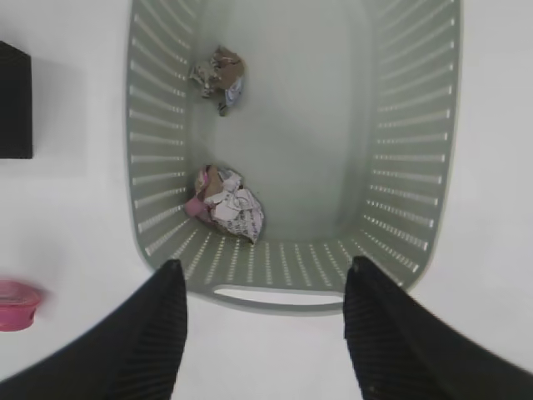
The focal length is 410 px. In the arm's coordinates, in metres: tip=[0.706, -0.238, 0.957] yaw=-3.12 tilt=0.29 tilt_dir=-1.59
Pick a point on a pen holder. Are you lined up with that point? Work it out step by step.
Pen holder: pixel (15, 100)
Spot straight below the gripper: (256, 189)
Offset right in the picture ≈ -0.151 m
Offset up in the picture ≈ 0.060 m
Picture right, in the arm's axes = (cos(yaw), sin(yaw)) = (cos(-3.12), sin(-3.12)) = (-1.000, -0.022)
Picture up, in the arm's axes = (-sin(yaw), cos(yaw)) = (0.022, -1.000)
Move = offset right × picture right + offset up × picture up = -0.151 × (-1.000, -0.022) + 0.060 × (0.022, -1.000) = (0.152, -0.057) m
Goal = tip + move = (0.706, -0.238) + (0.152, -0.057) = (0.858, -0.295) m
Distance to move = √(0.152² + (-0.057)²) = 0.162 m
Lined up (within 0.02 m)? 0.162 ≥ 0.02, so no
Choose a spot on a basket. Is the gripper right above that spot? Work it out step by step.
Basket: pixel (408, 167)
Spot straight below the gripper: (256, 189)
Offset right in the picture ≈ 0.086 m
Offset up in the picture ≈ 0.020 m
Picture right, in the arm's axes = (cos(yaw), sin(yaw)) = (cos(-3.12), sin(-3.12)) = (-1.000, -0.022)
Picture up, in the arm's axes = (-sin(yaw), cos(yaw)) = (0.022, -1.000)
Move = offset right × picture right + offset up × picture up = 0.086 × (-1.000, -0.022) + 0.020 × (0.022, -1.000) = (-0.086, -0.022) m
Goal = tip + move = (0.706, -0.238) + (-0.086, -0.022) = (0.620, -0.260) m
Distance to move = √((-0.086)² + (-0.022)²) = 0.089 m
Lined up (within 0.02 m)? 0.089 ≥ 0.02, so no
